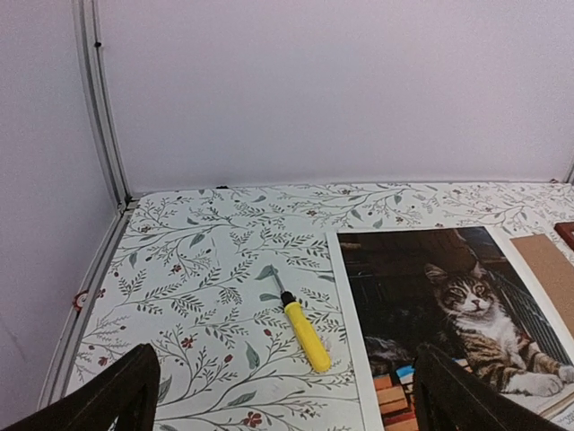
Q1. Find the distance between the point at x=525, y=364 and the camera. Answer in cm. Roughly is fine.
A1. 24

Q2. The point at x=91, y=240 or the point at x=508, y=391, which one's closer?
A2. point at x=508, y=391

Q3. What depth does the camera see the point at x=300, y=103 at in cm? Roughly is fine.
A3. 49

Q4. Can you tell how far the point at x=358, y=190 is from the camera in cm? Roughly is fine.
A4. 54

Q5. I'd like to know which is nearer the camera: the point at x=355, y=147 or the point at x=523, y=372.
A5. point at x=523, y=372

